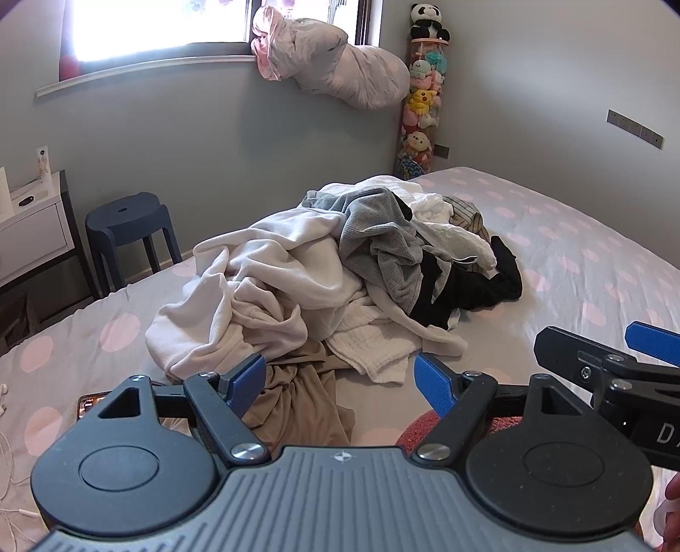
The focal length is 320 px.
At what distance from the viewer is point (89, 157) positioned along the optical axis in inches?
33.95

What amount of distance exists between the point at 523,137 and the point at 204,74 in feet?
6.435

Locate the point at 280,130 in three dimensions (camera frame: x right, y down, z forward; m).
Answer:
(-0.308, -0.785, 1.469)

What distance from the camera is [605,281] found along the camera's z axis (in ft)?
2.231

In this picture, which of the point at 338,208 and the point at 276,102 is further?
the point at 276,102

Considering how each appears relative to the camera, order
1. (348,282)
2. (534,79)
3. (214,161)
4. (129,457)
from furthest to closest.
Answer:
(534,79)
(214,161)
(348,282)
(129,457)

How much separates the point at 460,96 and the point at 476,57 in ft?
1.143

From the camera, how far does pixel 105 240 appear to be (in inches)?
29.55

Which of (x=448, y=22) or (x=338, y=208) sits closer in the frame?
(x=338, y=208)

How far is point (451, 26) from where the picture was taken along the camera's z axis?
1.649 meters

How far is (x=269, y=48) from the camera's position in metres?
1.024

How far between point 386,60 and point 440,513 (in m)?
2.130

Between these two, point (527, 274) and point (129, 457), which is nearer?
point (129, 457)

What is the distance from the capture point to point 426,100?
1916 millimetres

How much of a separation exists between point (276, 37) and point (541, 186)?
185.6 cm

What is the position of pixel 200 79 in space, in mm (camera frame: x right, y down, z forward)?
(-593, -871, 1047)

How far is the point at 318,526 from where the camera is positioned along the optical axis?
41mm

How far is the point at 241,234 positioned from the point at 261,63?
1189mm

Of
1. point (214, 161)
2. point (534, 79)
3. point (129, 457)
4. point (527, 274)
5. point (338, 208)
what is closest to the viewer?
point (129, 457)

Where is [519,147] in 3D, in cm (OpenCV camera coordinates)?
(123.3, -94.4, 179.3)

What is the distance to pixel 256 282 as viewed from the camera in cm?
32.3

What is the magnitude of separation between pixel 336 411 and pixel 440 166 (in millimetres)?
2374

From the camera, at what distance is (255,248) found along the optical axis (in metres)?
0.350
